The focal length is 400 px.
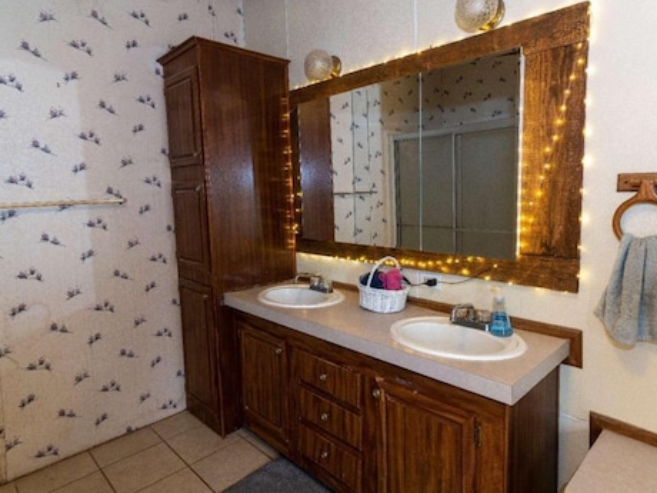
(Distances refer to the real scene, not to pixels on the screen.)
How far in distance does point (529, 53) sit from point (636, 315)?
3.30 ft

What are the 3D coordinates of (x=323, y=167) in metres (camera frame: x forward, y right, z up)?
(2.40, -0.03, 0.47)

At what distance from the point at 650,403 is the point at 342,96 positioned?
1912mm

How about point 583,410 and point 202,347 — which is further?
point 202,347

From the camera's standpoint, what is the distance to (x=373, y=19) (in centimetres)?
201

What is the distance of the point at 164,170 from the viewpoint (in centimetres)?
251

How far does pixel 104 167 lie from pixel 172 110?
1.63ft

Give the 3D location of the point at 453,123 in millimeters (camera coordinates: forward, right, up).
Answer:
(1753, 559, 550)

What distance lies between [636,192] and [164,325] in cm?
252

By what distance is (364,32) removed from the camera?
206 cm

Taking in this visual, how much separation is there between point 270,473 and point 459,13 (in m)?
2.29

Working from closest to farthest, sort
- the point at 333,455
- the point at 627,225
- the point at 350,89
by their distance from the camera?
the point at 627,225 → the point at 333,455 → the point at 350,89

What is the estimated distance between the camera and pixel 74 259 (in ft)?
7.32

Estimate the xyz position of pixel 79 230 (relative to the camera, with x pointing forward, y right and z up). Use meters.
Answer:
(2.23, -1.33, 0.09)

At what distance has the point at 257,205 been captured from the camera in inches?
96.1

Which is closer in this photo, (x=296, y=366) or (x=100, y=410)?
(x=296, y=366)

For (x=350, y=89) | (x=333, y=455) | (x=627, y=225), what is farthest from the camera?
(x=350, y=89)

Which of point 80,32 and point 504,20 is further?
point 80,32

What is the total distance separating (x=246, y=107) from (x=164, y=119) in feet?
1.77

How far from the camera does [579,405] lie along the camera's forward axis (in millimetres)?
1510

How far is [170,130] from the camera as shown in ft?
8.05

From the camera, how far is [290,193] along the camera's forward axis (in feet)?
8.51

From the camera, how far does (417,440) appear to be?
1.47 metres
